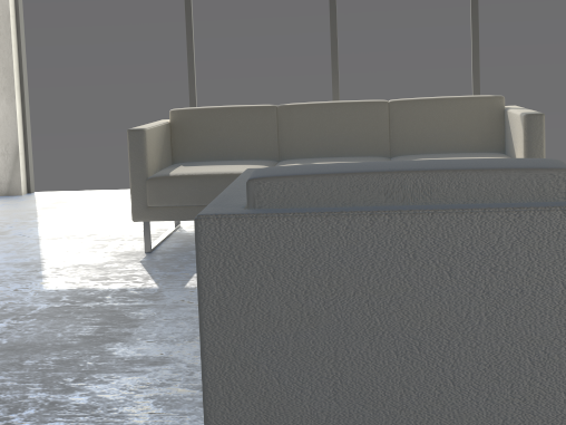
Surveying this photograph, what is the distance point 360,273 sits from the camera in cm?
173

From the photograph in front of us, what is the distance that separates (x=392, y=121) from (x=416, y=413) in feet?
11.2

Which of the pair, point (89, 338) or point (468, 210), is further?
point (89, 338)

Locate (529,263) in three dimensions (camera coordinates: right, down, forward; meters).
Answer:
(0.41, 0.08, 1.70)

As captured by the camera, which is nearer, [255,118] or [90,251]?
[90,251]

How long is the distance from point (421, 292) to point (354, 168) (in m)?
0.25

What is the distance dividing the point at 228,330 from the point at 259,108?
11.2ft

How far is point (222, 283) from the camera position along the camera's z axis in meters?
1.75

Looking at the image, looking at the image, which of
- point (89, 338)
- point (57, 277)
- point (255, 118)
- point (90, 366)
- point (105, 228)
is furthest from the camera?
point (105, 228)

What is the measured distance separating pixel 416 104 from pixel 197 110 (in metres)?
1.12

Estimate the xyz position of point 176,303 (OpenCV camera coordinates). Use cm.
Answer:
(-39, 34, 363)

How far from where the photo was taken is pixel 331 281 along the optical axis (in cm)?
174

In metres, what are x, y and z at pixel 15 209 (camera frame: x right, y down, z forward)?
(-1.76, -0.02, 6.40)

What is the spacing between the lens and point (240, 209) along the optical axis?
1.79 m

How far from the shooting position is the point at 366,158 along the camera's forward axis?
489 cm

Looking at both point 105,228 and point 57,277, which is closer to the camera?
point 57,277

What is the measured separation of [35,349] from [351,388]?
1599mm

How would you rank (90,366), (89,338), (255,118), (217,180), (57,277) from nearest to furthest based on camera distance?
(90,366)
(89,338)
(57,277)
(217,180)
(255,118)

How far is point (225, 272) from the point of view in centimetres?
175

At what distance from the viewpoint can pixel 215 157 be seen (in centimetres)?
516

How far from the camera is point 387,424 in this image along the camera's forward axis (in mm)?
1766

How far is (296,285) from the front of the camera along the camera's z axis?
5.72 ft

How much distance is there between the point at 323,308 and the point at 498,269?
30 cm
